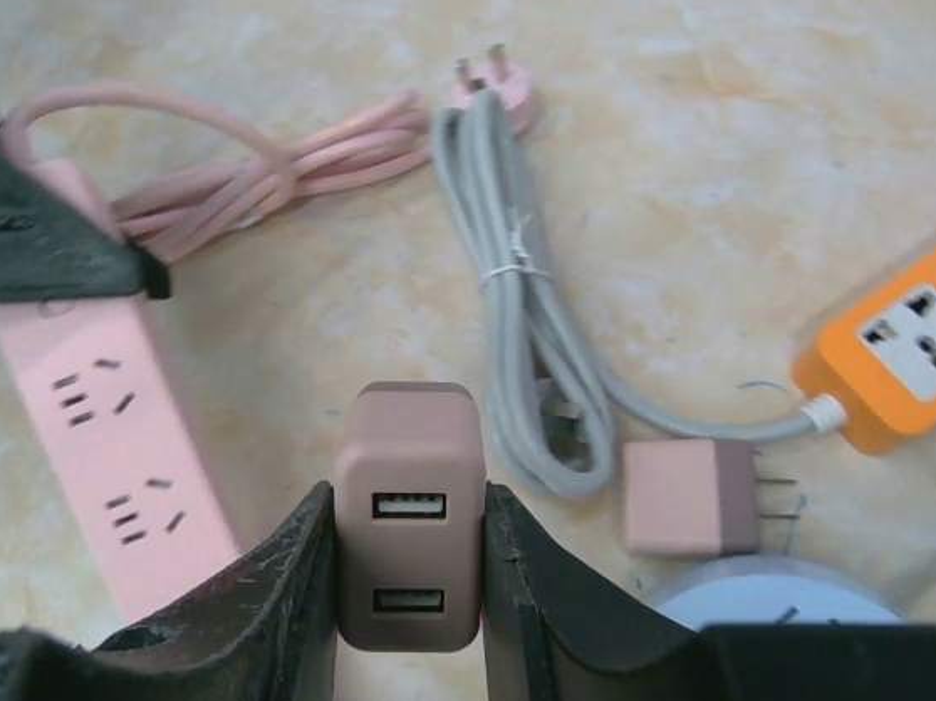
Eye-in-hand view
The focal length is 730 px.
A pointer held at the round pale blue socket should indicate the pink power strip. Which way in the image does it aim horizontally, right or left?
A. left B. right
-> A. left
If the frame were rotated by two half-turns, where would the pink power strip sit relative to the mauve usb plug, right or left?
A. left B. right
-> A. left
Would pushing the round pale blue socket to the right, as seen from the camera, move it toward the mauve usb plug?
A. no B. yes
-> A. no
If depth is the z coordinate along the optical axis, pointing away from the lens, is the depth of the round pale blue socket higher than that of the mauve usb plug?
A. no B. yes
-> B. yes
